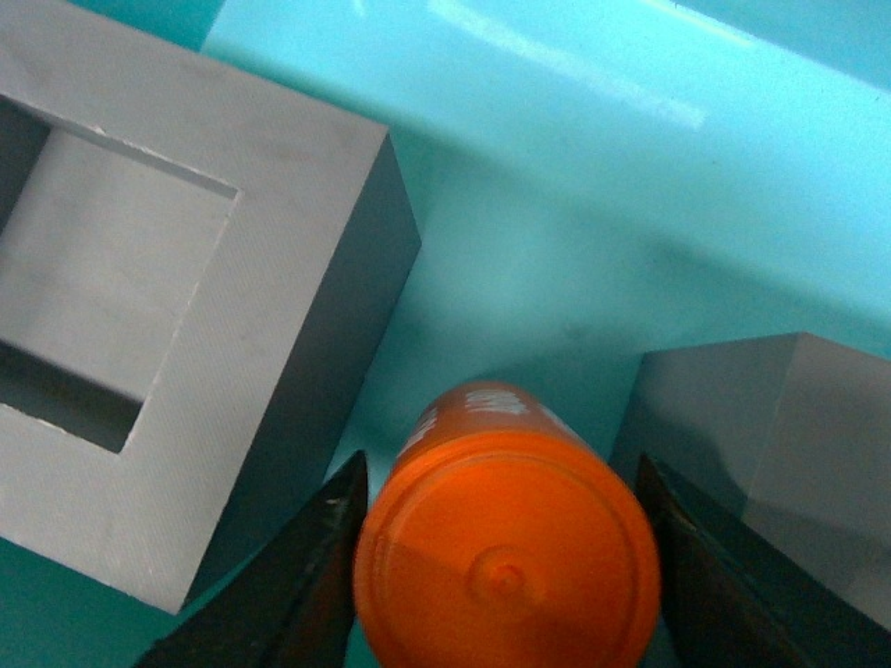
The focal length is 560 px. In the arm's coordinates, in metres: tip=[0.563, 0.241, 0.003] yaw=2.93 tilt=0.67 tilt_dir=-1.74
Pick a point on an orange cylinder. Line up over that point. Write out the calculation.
Orange cylinder: pixel (504, 550)
Going straight down, the gripper lands at: (490, 465)
Gap right in the picture ≈ 0.001 m
Gap up in the picture ≈ -0.010 m
Picture right, in the arm's axes = (cos(yaw), sin(yaw)) = (cos(2.93), sin(2.93)) = (-0.978, 0.210)
Picture up, in the arm's axes = (-sin(yaw), cos(yaw)) = (-0.210, -0.978)
Move = gap right × picture right + gap up × picture up = 0.001 × (-0.978, 0.210) + (-0.010) × (-0.210, -0.978) = (0.001, 0.010) m
Target = tip + move = (0.563, 0.241) + (0.001, 0.010) = (0.564, 0.251) m
Length of the move = √(0.001² + 0.010²) = 0.010 m
Lined up to begin with (within 0.02 m)? 0.010 < 0.02, so yes
